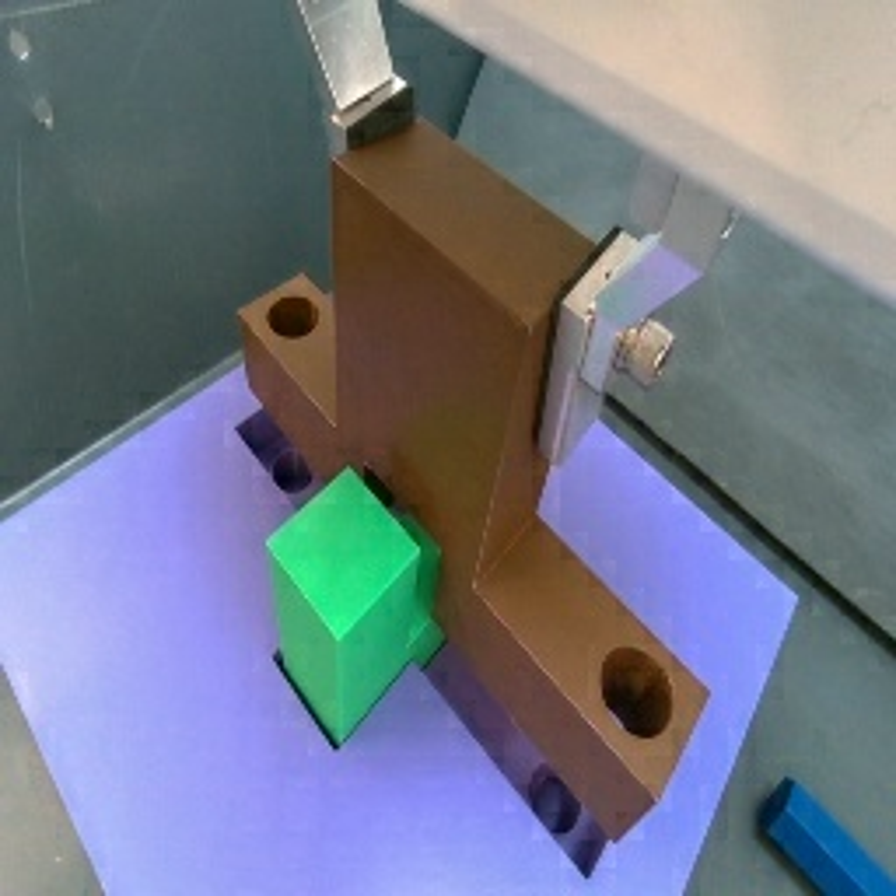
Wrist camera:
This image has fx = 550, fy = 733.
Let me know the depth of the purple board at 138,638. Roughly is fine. Around 7 in
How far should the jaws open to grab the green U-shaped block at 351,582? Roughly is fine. Around 2 in
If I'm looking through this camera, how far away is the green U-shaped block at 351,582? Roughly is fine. Around 6 in
